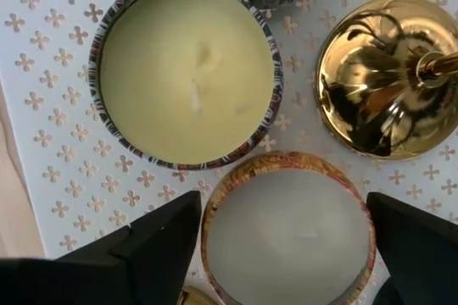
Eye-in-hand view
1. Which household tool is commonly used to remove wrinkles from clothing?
An iron
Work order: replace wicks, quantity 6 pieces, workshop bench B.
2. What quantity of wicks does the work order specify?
6 pieces
3. how much left or right till im lined up with the point at <394, 80>
[cm]
Something like 4.1 centimeters right.
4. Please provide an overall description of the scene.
Two round candles in containers with patterned rims, one pale yellow and one whitish, are seen from above on a white surface perforated with small flower-shaped holes. A shiny gold-coloured object with a rounded base stands at the upper right. Dark gripper fingers reach in from the lower part of the view on either side of the whitish candle.
5. What forward distance along the gripper's axis separates the fingertips from the point at <46, 162>, in cm?
The point at <46, 162> is 1.5 centimeters ahead.
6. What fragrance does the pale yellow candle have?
The photo cannot show its fragrance.
